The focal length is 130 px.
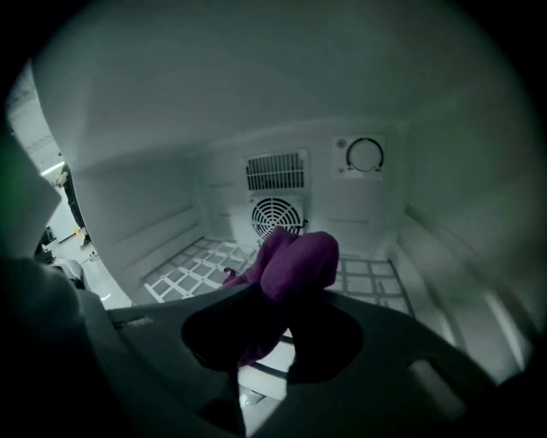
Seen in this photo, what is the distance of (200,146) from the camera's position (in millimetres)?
183

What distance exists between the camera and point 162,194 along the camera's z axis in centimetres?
18.0

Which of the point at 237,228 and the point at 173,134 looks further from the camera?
the point at 237,228

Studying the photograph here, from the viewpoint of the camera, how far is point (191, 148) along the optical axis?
182mm

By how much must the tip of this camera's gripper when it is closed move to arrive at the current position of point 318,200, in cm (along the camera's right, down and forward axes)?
(6.2, -7.8, 5.2)

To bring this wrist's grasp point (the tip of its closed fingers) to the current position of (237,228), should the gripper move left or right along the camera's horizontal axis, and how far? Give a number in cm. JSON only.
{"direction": "left", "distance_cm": 6.4}

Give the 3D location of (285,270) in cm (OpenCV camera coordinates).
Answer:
(0.7, 3.6, 8.8)

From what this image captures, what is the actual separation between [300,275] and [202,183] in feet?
0.780

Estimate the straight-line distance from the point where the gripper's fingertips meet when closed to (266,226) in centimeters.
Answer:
10.1

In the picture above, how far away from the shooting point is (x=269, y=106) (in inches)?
4.13

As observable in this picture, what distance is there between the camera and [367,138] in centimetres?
10.9

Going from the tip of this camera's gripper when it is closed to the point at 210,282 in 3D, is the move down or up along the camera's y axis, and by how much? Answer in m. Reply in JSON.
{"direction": "down", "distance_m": 0.035}

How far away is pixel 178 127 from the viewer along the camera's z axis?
108 mm

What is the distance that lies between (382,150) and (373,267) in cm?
14.6

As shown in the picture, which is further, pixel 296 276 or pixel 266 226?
pixel 266 226

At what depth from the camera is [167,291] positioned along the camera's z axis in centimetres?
13.4

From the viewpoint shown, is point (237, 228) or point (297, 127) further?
point (237, 228)

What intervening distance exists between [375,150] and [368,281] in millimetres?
152

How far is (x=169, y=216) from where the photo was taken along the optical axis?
196 mm

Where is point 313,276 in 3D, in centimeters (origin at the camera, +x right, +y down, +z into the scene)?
(2.8, 4.1, 8.9)

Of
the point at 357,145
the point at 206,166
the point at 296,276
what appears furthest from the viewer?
the point at 206,166

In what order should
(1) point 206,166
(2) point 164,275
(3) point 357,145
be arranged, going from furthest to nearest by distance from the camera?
(1) point 206,166
(2) point 164,275
(3) point 357,145

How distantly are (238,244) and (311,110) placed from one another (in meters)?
0.242

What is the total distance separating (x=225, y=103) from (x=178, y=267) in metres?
0.238

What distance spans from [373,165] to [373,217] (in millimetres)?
62

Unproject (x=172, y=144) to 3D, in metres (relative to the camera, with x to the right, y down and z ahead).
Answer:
(-0.152, -0.113, 0.145)

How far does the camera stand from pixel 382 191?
0.404 ft
